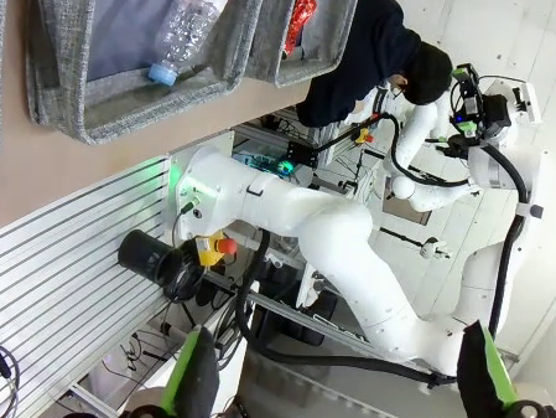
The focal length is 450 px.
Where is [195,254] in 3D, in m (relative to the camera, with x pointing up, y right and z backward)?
(-0.109, -0.200, -1.064)

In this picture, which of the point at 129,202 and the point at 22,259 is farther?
the point at 129,202

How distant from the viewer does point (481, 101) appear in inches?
28.69

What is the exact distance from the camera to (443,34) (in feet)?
10.393

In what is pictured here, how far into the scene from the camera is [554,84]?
2.866 m

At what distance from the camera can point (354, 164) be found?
2569mm

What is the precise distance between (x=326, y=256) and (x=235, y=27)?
442 mm

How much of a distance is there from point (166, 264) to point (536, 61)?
320.8 centimetres

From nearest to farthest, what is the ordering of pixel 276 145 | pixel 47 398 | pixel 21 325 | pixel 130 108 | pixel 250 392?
pixel 130 108 < pixel 21 325 < pixel 47 398 < pixel 276 145 < pixel 250 392

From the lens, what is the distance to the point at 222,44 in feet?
1.841

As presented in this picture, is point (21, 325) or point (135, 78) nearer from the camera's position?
point (135, 78)

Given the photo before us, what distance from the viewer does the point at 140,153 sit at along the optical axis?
0.560 m

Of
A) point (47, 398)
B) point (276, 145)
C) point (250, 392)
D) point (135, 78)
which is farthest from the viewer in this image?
point (250, 392)

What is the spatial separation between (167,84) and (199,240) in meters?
0.579

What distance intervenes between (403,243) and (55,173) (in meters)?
3.707

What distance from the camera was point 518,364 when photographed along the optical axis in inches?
143.30

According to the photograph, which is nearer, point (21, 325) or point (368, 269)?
point (21, 325)

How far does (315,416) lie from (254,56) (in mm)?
3304

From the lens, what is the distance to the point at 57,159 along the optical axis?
0.431 m

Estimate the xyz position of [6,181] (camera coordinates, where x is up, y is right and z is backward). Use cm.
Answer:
(2.8, -26.2, -37.8)

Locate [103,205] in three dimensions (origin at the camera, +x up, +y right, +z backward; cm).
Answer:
(0.8, -30.1, -73.6)

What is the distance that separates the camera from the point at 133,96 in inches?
18.65

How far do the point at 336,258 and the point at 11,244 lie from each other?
552mm
